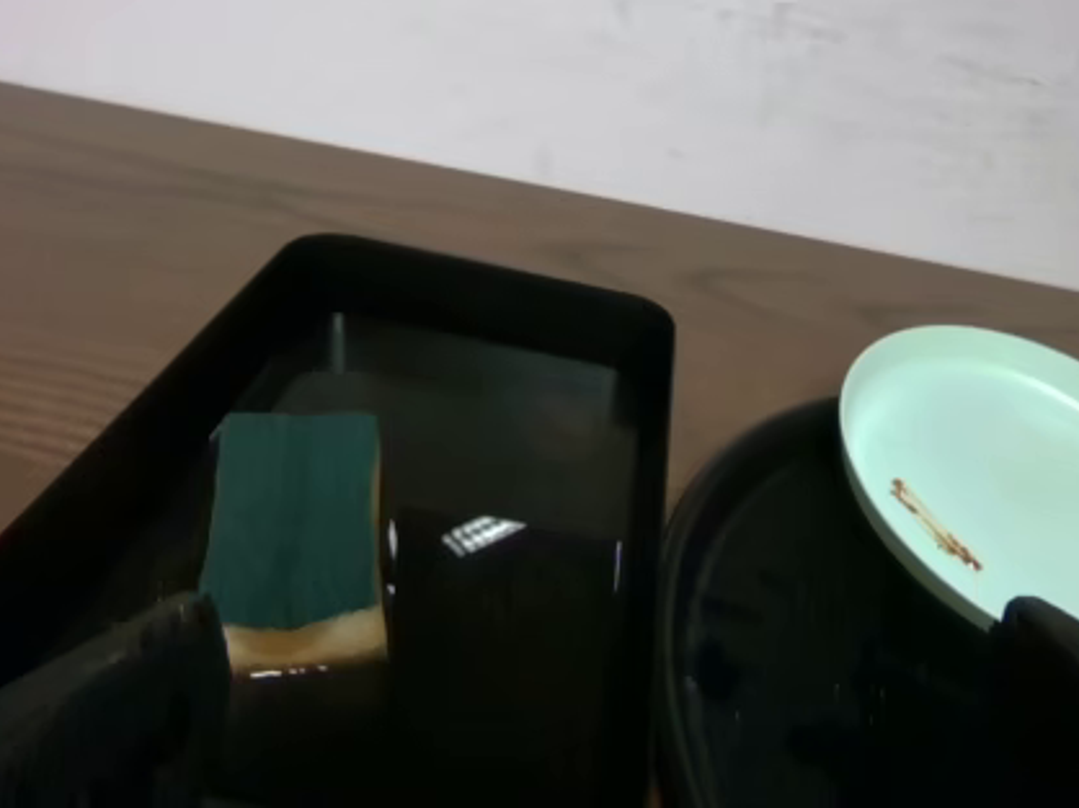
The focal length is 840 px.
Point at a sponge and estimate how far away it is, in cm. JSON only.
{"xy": [287, 576], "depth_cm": 24.8}
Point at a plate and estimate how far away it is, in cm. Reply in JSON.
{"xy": [1041, 489], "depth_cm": 37.7}
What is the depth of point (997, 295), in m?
0.591
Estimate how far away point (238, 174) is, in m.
0.535
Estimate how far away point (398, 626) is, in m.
0.276
